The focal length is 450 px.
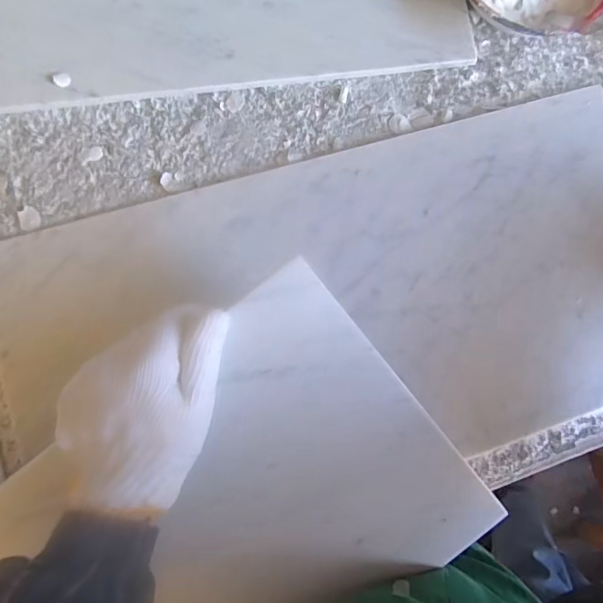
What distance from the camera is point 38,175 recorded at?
439mm

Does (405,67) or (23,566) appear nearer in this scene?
(23,566)

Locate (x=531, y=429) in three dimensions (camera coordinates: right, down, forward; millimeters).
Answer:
(215, 118, 398)

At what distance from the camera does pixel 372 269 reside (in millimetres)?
409

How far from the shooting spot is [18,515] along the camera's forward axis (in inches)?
14.78

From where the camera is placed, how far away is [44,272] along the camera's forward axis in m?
0.419

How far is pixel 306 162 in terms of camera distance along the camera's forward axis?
42.3cm

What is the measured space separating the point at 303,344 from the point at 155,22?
0.331 meters

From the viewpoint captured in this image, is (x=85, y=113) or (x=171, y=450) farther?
(x=85, y=113)

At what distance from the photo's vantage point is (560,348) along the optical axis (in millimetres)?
393

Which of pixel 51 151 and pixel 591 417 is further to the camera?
pixel 51 151

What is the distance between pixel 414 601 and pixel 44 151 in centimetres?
50.2

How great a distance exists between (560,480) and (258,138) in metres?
1.227

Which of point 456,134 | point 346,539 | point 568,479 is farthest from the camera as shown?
point 568,479

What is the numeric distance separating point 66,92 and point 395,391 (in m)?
0.391

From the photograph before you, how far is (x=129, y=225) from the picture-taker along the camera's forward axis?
16.54 inches

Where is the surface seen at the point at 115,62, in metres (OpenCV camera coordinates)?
(-0.164, -0.219, 0.434)

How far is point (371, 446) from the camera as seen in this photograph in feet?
1.207

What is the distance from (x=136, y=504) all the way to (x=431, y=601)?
0.249 metres

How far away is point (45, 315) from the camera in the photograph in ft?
1.364

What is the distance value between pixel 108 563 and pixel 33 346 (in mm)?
205

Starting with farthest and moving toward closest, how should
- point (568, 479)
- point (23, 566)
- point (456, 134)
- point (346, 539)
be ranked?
point (568, 479) → point (456, 134) → point (346, 539) → point (23, 566)

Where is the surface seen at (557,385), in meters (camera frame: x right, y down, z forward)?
(0.241, 0.079, 0.396)
